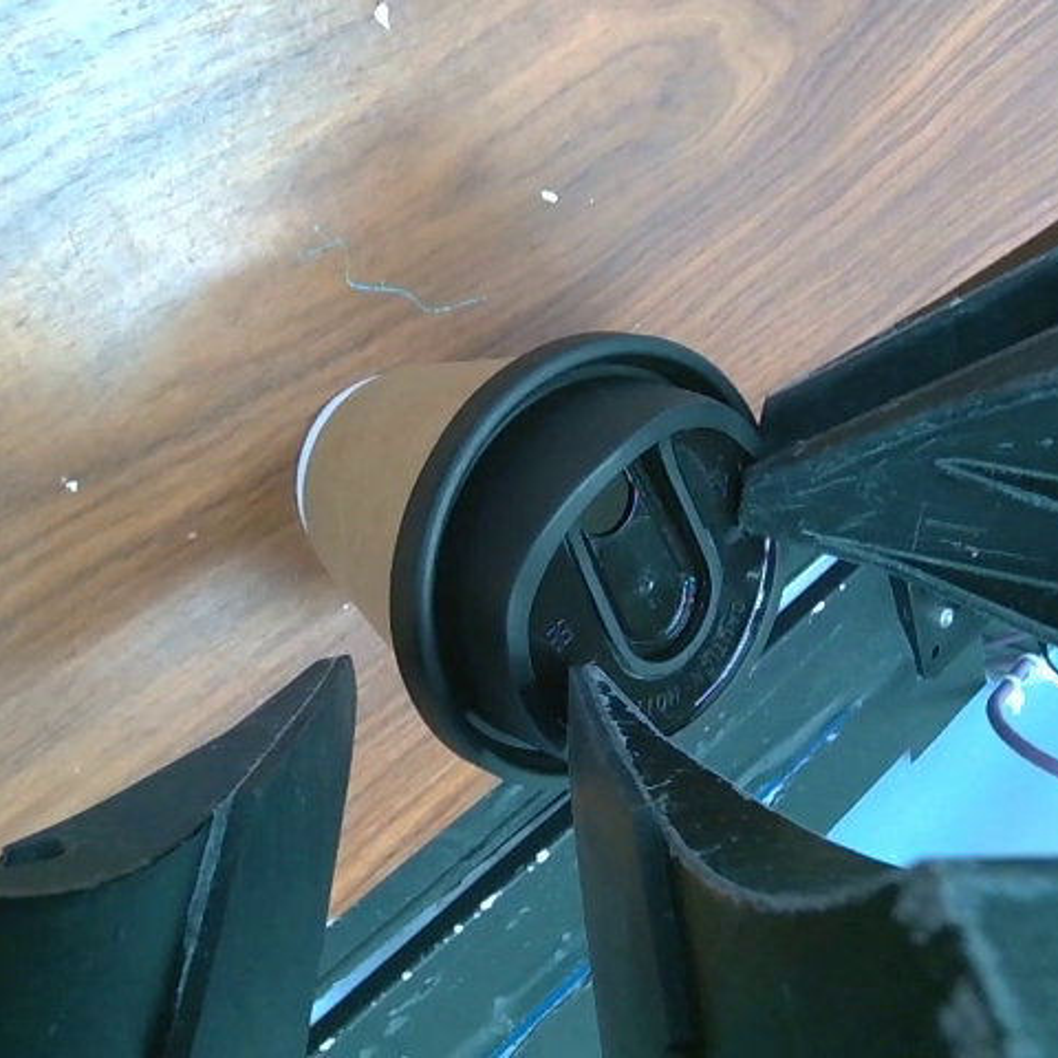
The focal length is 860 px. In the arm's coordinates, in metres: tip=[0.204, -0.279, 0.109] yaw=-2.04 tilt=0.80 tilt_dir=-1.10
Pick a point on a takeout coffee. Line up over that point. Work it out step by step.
Takeout coffee: pixel (448, 474)
Spot straight below the gripper: (458, 677)
Gap right in the picture ≈ 0.000 m
Gap up in the picture ≈ 0.035 m
Picture right, in the arm's axes = (cos(yaw), sin(yaw)) = (cos(-2.04), sin(-2.04)) = (-0.452, -0.892)
Picture up, in the arm's axes = (-sin(yaw), cos(yaw)) = (0.892, -0.452)
Move = gap right × picture right + gap up × picture up = 0.000 × (-0.452, -0.892) + 0.035 × (0.892, -0.452) = (0.031, -0.016) m
Goal = tip + move = (0.204, -0.279) + (0.031, -0.016) = (0.235, -0.295) m
Length of the move = √(0.031² + (-0.016)²) = 0.035 m
Lined up before moving (within 0.02 m)? 0.035 ≥ 0.02, so no
